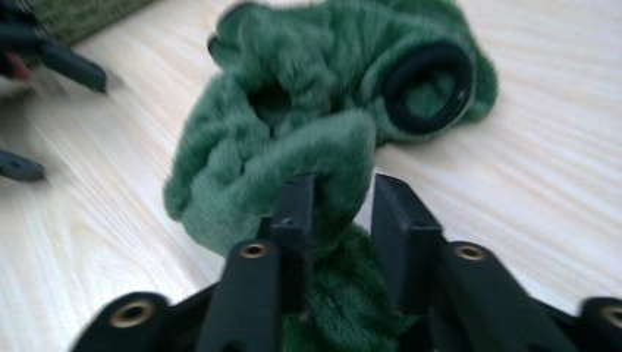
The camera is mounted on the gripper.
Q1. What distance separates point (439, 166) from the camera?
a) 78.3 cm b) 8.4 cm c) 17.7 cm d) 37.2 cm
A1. c

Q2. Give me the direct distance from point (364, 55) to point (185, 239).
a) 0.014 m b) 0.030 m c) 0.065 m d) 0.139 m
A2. d

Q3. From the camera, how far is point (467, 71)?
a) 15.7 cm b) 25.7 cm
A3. a

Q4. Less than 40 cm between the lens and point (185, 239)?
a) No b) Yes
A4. b

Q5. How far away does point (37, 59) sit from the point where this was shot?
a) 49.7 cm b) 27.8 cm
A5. b

